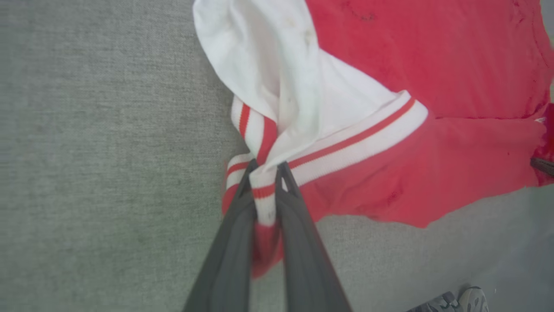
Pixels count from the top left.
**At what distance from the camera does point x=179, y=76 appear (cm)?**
11.8 centimeters

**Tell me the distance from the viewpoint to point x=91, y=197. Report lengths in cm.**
10.1 centimeters

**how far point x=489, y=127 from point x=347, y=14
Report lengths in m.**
0.180 meters

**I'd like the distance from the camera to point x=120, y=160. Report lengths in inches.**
4.2 inches

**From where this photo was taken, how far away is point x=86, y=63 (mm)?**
104 millimeters

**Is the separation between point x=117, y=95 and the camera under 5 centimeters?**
No

